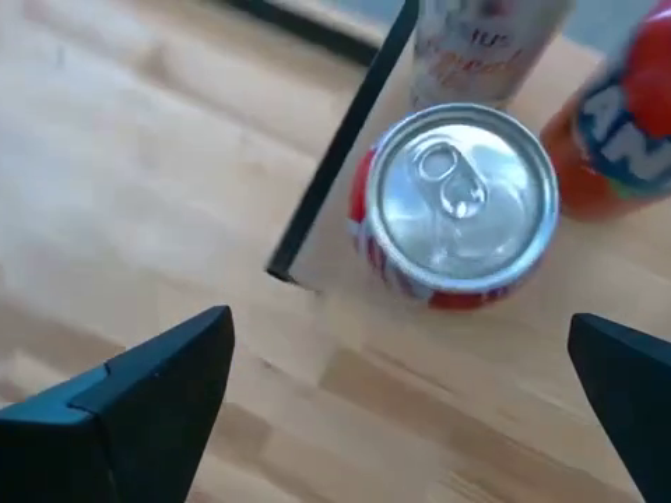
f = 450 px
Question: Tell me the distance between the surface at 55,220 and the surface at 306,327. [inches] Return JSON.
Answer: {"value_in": 9.9}

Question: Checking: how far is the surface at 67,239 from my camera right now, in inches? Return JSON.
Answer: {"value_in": 16.7}

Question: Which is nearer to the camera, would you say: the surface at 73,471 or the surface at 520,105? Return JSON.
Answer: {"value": "surface at 73,471"}

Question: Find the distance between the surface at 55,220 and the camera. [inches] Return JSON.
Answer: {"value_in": 16.9}

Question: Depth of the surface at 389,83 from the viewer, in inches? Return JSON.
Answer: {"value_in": 9.2}

